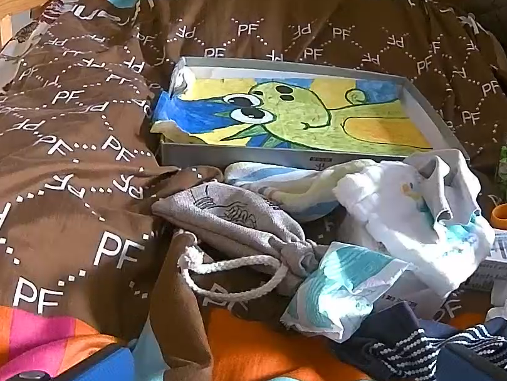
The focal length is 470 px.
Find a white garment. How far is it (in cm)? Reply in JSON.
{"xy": [381, 196], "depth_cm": 36.2}
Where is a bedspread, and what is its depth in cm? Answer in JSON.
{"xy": [9, 245], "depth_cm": 27.2}
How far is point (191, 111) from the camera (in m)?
0.596
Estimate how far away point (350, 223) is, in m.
0.375
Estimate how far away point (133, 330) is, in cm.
29.6
